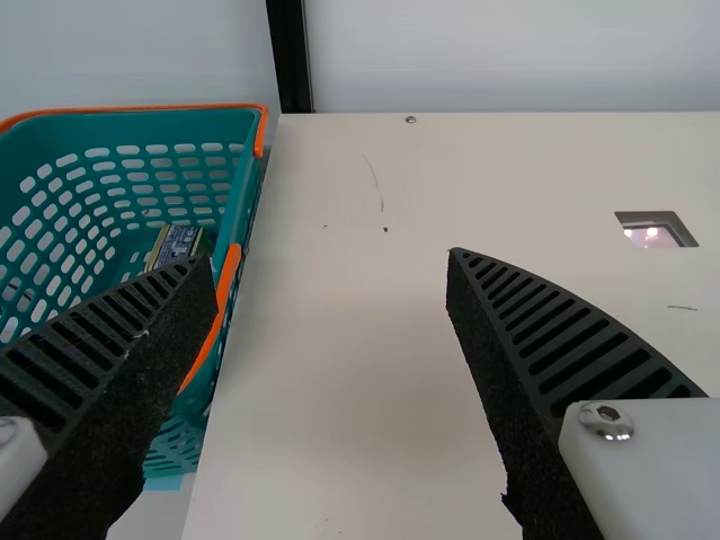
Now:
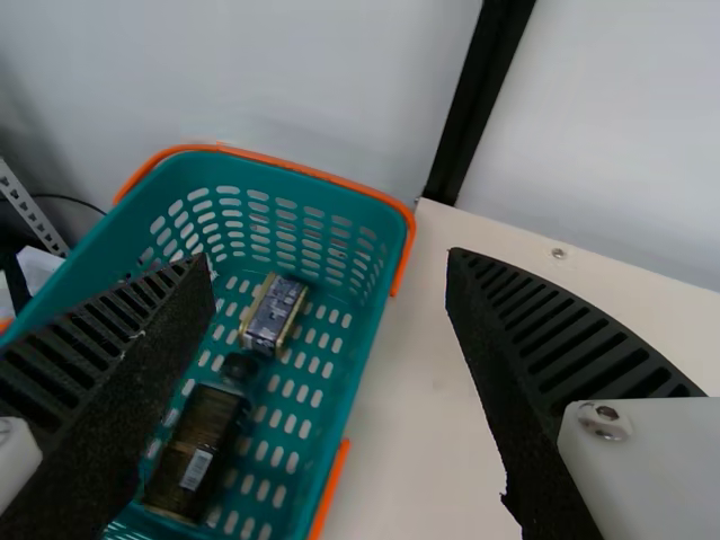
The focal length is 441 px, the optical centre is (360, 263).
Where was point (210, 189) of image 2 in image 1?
[78, 155]
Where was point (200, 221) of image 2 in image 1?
[78, 191]
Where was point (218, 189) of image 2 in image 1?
[86, 154]
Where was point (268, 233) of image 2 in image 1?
[153, 191]
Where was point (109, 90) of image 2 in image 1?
out of view
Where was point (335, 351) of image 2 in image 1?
hidden
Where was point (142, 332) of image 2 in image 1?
on the gripper
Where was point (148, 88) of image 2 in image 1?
out of view
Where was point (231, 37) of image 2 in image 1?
[61, 20]
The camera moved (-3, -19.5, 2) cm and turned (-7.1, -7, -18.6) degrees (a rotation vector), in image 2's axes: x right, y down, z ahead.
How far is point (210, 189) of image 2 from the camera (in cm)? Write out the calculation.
Same point in image 1: (78, 155)
Lens distortion: small
With the camera's turn undone = (78, 155) rotated by (7.1, 7, 18.6) degrees = (192, 28)
Disparity in y = 28 − 189 = -161 px
Pixels from centre = 28 − 263 = -235 px
Depth = (focal length × move down − pixels from centre × move ahead) ÷ disparity = (441 × (-19.5) − (-235) × 2) ÷ (-161) = (-8599.5 − (-470)) ÷ (-161) = -8129.5 ÷ (-161) = 50.5 cm
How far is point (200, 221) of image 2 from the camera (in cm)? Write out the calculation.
Same point in image 1: (78, 191)
Lens distortion: small
With the camera's turn undone = (78, 191) rotated by (7.1, 7, 18.6) degrees = (183, 64)
Disparity in y = 64 − 221 = -157 px
Pixels from centre = 64 − 263 = -199 px
Depth = (focal length × move down − pixels from centre × move ahead) ÷ disparity = (441 × (-19.5) − (-199) × 2) ÷ (-157) = (-8599.5 − (-398)) ÷ (-157) = -8201.5 ÷ (-157) = 52.2 cm
